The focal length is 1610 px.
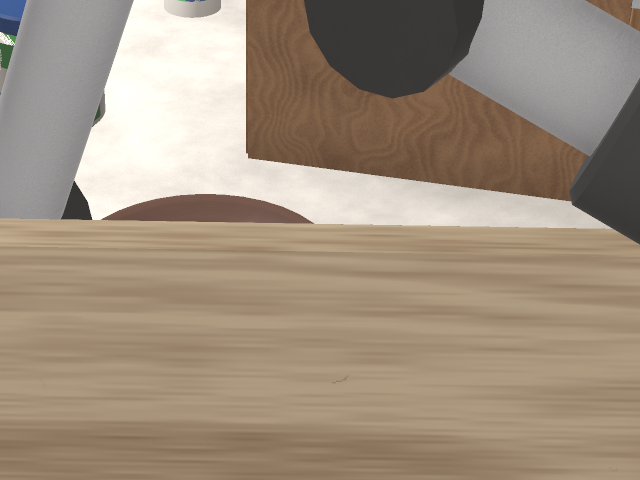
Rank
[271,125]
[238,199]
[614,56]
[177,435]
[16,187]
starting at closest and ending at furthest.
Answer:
[614,56] < [177,435] < [16,187] < [238,199] < [271,125]

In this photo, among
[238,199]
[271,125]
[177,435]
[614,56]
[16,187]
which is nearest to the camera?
[614,56]

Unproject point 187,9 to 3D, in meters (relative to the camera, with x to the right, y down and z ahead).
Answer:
(-0.115, -0.201, 1.402)

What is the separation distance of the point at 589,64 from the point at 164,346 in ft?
0.71

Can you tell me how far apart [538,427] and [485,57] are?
0.663 feet

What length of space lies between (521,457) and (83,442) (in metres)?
0.17

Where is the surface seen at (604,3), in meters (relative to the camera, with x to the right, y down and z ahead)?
(0.188, -0.156, 1.062)

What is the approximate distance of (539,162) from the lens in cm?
113.2

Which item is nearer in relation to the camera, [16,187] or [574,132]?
[574,132]

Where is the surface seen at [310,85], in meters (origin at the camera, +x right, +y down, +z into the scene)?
(-0.007, -0.110, 1.144)

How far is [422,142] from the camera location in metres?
1.15

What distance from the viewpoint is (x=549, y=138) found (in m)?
1.12

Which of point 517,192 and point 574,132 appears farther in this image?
point 517,192

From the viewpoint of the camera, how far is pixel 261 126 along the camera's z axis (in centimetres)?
117.0

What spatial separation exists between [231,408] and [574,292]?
0.14 m

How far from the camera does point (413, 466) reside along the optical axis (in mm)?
638

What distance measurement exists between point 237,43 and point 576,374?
2.607ft

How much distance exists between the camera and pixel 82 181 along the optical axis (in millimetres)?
1150

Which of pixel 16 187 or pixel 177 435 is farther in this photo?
pixel 16 187

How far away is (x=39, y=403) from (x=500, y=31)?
0.828 ft

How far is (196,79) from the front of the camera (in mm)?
1299

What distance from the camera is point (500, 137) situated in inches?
44.46

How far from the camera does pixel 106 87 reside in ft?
4.21
